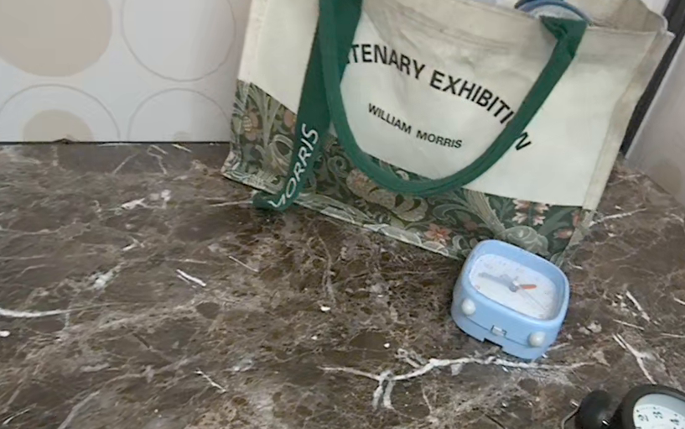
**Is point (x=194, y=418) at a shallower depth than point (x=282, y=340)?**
Yes

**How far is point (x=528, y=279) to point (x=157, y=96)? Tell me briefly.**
approx 16.1 inches

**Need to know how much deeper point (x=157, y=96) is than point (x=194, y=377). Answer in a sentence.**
I'd say 9.3 inches.

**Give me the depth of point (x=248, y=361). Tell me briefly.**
Approximately 15.5 inches.

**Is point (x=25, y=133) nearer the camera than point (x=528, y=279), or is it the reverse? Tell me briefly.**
Point (x=528, y=279), it seems.

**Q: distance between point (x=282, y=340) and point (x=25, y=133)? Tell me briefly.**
Best guess: 13.7 inches.

